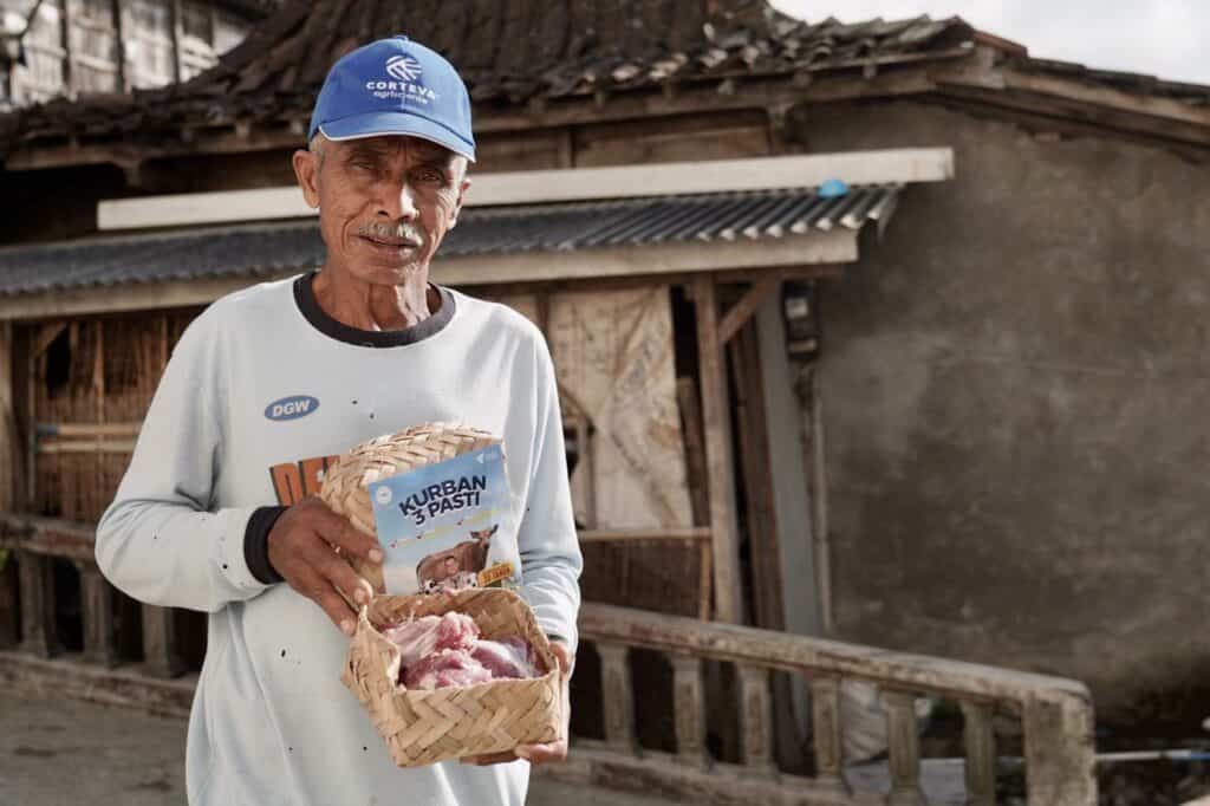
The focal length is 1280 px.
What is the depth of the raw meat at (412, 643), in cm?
192.5
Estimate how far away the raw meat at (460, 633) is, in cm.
193.2
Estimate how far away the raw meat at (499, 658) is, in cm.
196.8
